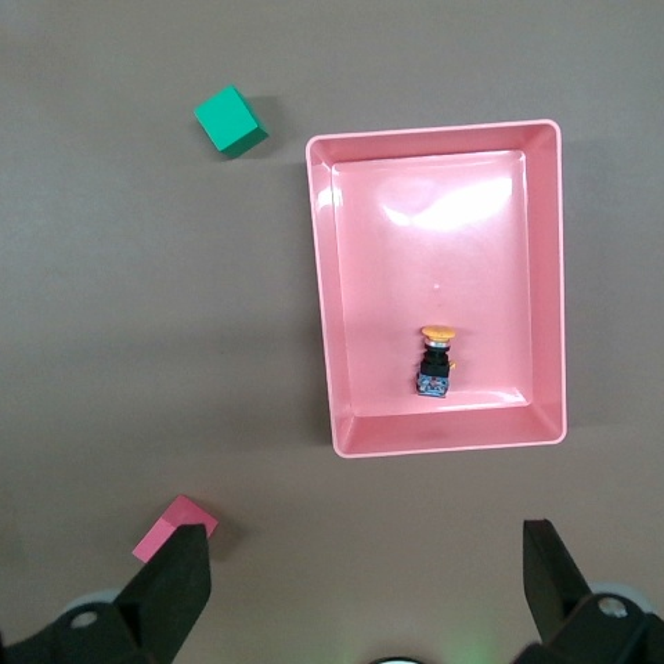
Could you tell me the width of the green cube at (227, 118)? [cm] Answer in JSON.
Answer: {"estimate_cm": 5.1}
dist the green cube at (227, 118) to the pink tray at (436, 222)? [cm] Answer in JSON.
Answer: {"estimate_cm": 24.5}
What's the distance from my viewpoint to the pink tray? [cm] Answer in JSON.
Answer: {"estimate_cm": 60.9}
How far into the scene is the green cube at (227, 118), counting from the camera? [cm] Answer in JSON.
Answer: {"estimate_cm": 54.4}
